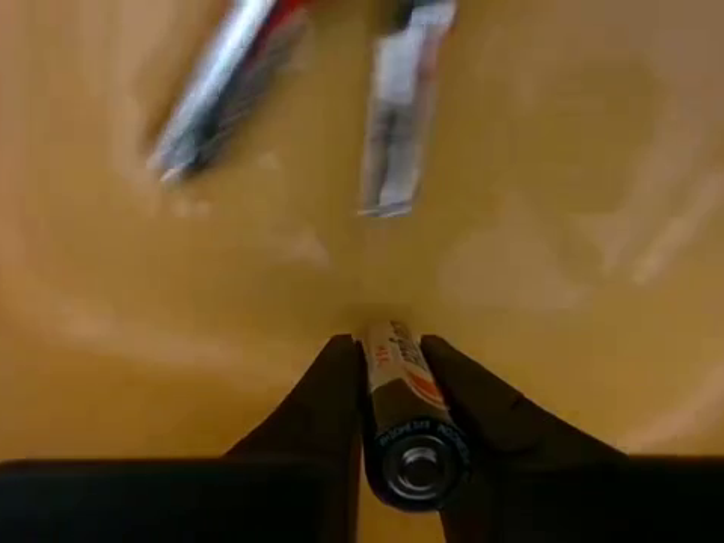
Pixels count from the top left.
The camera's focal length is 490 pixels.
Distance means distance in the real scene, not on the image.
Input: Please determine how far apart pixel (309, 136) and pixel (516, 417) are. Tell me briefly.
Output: About 6.4 centimeters.
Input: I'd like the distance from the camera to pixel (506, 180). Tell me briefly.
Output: 10.4 centimeters.
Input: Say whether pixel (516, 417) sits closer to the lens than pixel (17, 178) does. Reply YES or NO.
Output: YES
